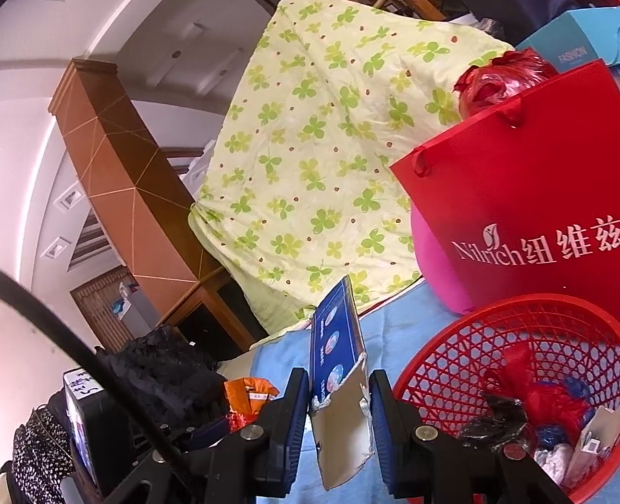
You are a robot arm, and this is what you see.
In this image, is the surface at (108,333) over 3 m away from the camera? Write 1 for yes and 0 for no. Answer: 1
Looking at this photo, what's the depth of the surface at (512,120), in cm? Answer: Depth: 19.8 cm.
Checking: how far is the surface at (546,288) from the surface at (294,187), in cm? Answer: Approximately 108.5 cm.
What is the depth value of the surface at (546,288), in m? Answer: Maybe 0.267 m.
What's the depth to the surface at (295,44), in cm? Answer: Maybe 111.8 cm.
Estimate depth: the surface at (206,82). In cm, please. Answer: It's about 308.5 cm away.
